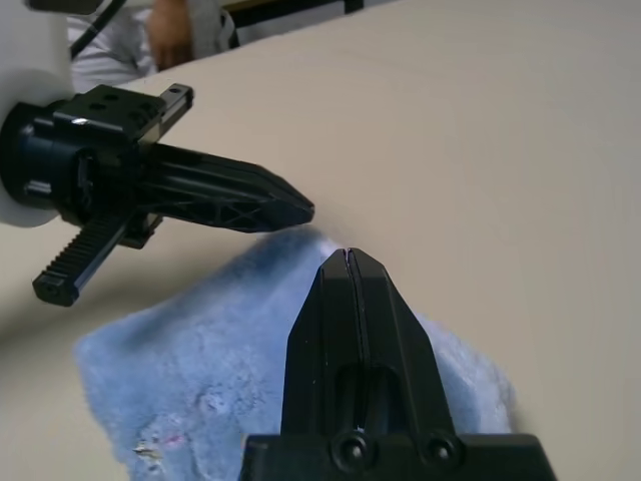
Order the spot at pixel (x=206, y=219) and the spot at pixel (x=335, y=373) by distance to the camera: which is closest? The spot at pixel (x=335, y=373).
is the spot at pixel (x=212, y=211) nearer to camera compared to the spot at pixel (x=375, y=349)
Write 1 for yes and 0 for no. 0
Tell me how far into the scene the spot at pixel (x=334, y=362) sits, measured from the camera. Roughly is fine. 8 cm.
